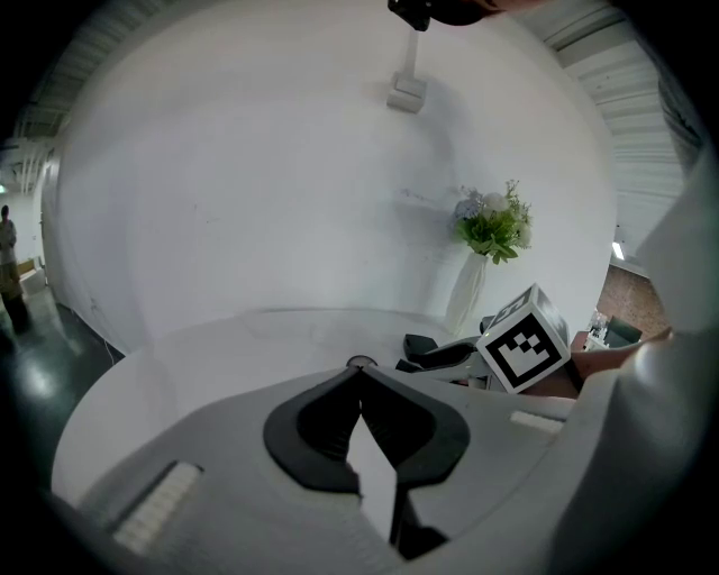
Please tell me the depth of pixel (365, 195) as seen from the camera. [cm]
~37.2 cm
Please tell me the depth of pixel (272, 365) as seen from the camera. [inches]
~8.7 in
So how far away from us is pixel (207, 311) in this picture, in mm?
~432 mm
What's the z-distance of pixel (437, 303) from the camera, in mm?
~480 mm
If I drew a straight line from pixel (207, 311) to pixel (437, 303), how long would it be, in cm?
~72.4 cm
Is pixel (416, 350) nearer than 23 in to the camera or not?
yes
